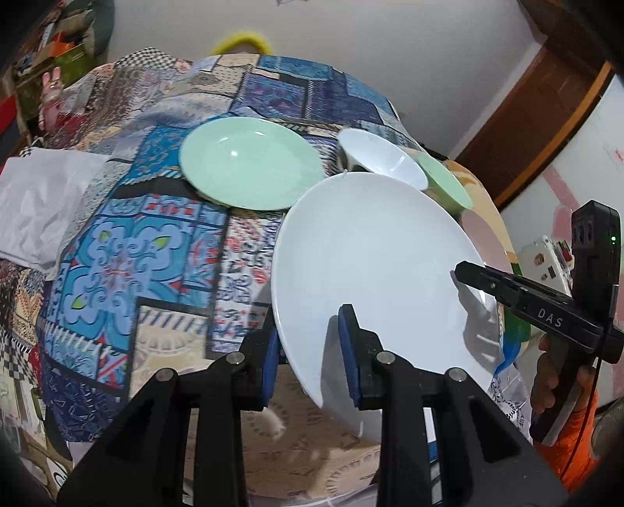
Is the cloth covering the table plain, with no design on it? No, it is patterned.
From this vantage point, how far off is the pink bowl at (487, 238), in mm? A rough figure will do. Around 338 millimetres.
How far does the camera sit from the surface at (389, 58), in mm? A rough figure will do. Around 1174 millimetres.
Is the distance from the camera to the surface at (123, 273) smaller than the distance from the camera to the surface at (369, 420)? no
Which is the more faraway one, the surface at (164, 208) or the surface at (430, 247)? The surface at (164, 208) is farther.
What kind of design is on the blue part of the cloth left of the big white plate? It has an ornate floral design in blues with touches of red.
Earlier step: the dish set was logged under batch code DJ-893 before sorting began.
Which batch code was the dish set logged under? The dish set was logged under batch code DJ-893.
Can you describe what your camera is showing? A large white plate is at my gripper jaws above a table with a patchwork-patterned cloth, with green and white dishes behind it and a hand holding another black gripper on the right.
